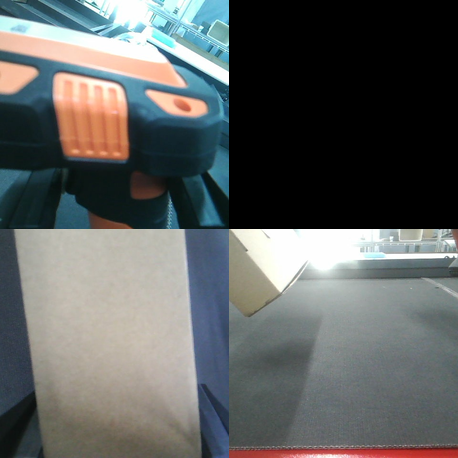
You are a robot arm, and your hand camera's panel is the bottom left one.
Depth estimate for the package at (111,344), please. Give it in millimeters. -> Approximately 73 millimeters
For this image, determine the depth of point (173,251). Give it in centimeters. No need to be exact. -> Approximately 7 centimeters
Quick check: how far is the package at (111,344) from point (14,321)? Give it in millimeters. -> Approximately 244 millimeters
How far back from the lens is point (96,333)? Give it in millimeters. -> Approximately 73 millimeters
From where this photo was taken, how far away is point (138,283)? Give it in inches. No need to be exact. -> Approximately 3 inches
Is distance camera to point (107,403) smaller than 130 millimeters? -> Yes
